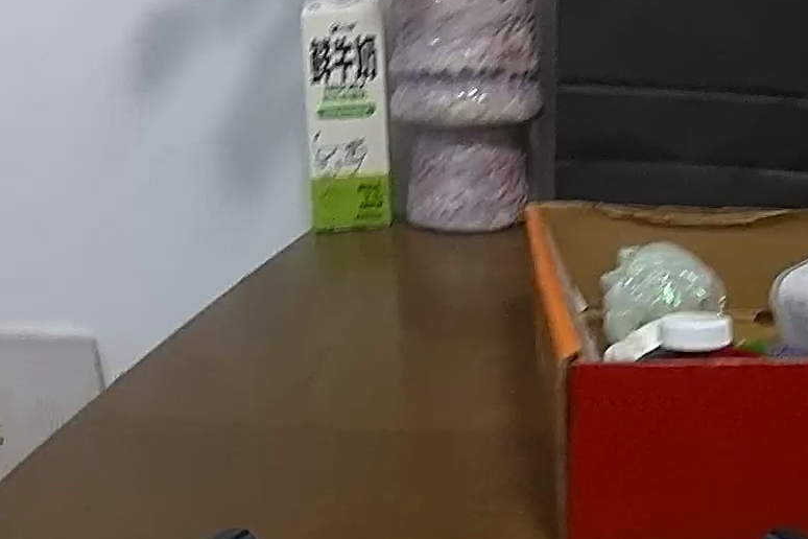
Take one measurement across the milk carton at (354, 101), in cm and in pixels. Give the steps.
Real span: about 7.3 cm
Edges: (305, 104), (386, 100)
Apparent span = sqrt((386 - 305)^2 + (104 - 100)^2) = 81 px
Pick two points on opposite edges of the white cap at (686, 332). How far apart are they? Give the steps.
Real span: about 3.0 cm
Edges: (658, 332), (732, 332)
Apparent span = 732 - 658 = 74 px
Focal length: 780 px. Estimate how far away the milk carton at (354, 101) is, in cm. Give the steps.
Distance = focal length * real span / apparent span = 780 * 7.3 / 81 = 70.3 cm
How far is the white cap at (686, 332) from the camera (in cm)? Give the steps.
Distance = focal length * real span / apparent span = 780 * 3.0 / 74 = 31.6 cm
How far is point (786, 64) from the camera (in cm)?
59.6
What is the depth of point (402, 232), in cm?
68.5
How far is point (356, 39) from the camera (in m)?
0.646
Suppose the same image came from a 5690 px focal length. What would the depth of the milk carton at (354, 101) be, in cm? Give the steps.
Distance = focal length * real span / apparent span = 5690 * 7.3 / 81 = 512.8 cm
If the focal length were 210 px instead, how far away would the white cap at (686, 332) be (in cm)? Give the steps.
Distance = focal length * real span / apparent span = 210 * 3.0 / 74 = 8.5 cm
